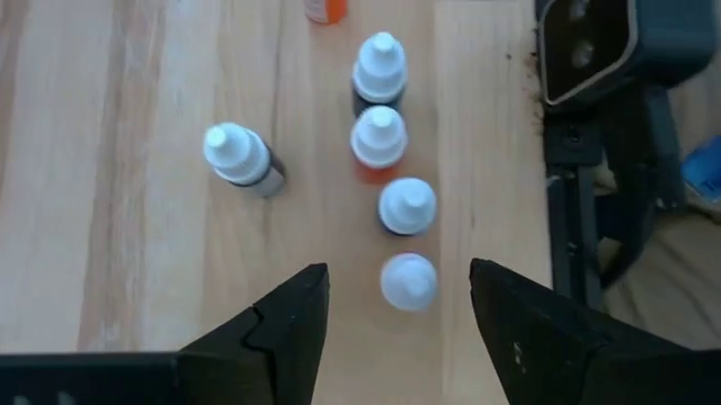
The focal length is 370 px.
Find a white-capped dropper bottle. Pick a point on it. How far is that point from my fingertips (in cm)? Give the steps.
Where the fingertips would meet: at (397, 270), depth: about 11.0 cm
White-capped dropper bottle: at (409, 279), depth: about 10.1 cm
Forward = object depth - fingertip depth = 10.1 - 11.0 = -0.9 cm
Right of the fingertips: about 0.3 cm
Down from the fingertips: about 0.1 cm
Straight-line distance = sqrt(forward^2 + right^2 + down^2) = sqrt((-0.9)^2 + 0.3^2 + 0.1^2) = 1.0 cm
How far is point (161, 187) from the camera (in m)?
0.15
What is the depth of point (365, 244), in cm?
14.5
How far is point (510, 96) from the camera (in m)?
0.15
